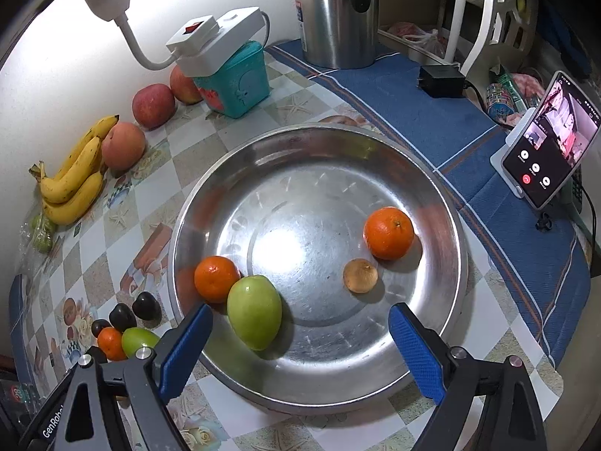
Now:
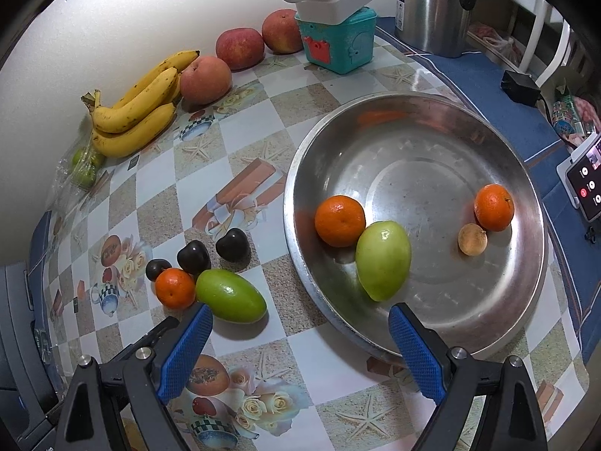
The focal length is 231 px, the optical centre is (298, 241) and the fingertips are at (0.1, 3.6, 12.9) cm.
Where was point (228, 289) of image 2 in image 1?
[141, 344]
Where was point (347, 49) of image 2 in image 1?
[234, 93]
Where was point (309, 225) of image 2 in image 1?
[191, 286]
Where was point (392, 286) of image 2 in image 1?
[260, 338]
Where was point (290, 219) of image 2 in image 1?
[173, 284]
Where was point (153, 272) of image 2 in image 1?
[96, 331]
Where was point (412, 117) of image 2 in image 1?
[294, 151]
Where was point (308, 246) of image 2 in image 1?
[190, 306]
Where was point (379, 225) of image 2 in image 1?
[242, 282]
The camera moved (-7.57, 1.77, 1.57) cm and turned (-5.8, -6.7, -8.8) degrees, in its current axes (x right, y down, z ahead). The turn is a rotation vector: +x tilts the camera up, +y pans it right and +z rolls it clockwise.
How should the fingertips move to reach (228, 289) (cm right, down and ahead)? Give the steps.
Match in image 1: (141, 344)
Lens distortion: too large to triangulate
Depth ≈ 15.0 cm
Right of the camera ≈ -4.7 cm
Down from the camera ≈ 3.3 cm
Offset = (right, down, depth) − fingertips = (-4.7, 3.3, 15.0) − (0.1, 3.6, 12.9) = (-4.8, -0.3, 2.1) cm
Between the fingers? no
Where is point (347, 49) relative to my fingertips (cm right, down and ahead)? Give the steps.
Match in image 1: (234, 93)
Lens distortion: too large to triangulate
Depth ≈ 18.9 cm
Right of the camera ≈ 5.5 cm
Down from the camera ≈ -21.6 cm
Offset = (right, down, depth) − fingertips = (5.5, -21.6, 18.9) − (0.1, 3.6, 12.9) = (5.4, -25.2, 6.0) cm
Between the fingers? no
